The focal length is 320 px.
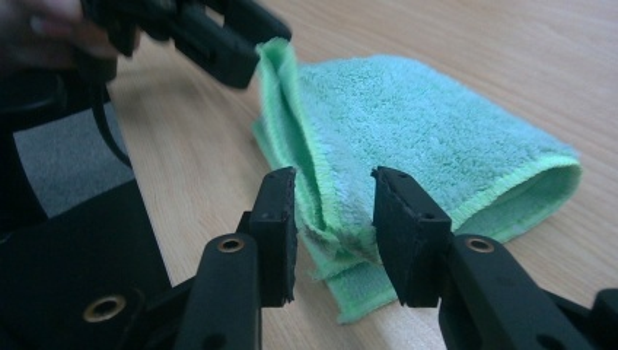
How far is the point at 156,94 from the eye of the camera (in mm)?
264

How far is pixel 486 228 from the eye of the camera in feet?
0.420

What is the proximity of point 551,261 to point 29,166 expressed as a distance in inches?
64.60

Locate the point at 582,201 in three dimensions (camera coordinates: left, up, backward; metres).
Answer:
(-0.130, -0.012, -0.148)

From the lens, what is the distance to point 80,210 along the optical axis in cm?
29.7

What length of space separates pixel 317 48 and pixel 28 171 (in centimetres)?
146.0

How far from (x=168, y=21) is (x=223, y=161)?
0.083m

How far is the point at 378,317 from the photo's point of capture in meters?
0.125

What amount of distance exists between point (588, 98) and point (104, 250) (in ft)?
1.155

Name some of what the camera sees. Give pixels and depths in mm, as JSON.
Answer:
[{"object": "towel", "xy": [424, 123], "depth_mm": 158}]

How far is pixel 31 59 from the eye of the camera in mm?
216

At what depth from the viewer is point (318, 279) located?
13.6 centimetres

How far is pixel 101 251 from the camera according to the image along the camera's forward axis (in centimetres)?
24.3

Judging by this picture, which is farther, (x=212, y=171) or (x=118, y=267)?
(x=118, y=267)

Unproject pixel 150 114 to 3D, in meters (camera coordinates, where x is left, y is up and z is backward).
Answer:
(0.122, 0.048, -0.244)

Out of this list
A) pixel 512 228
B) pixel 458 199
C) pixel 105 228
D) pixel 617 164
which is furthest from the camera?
pixel 105 228

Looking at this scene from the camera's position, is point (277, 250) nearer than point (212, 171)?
Yes

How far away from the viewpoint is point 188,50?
150mm
